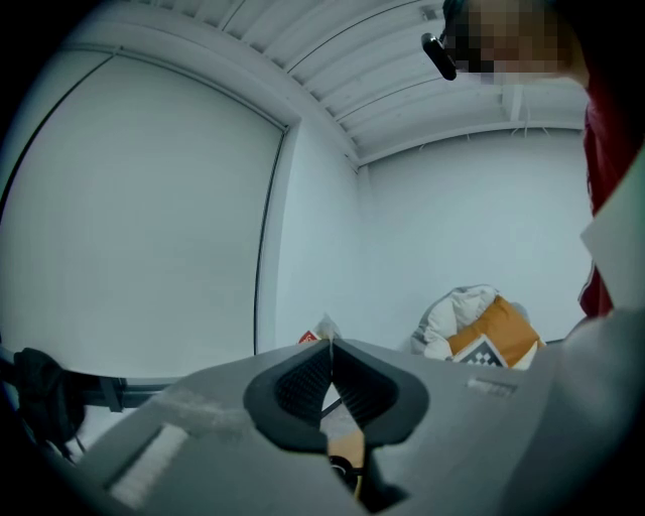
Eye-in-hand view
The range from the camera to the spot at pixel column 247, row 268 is 0.863 m.
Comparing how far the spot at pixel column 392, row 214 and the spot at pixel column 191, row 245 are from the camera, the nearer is the spot at pixel column 191, row 245.
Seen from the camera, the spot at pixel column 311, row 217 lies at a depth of 1.059 m.
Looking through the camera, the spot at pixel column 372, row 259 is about 1.551 m away.
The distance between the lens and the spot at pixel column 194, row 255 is 0.633 m.
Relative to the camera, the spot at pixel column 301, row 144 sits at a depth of 1.047 m.
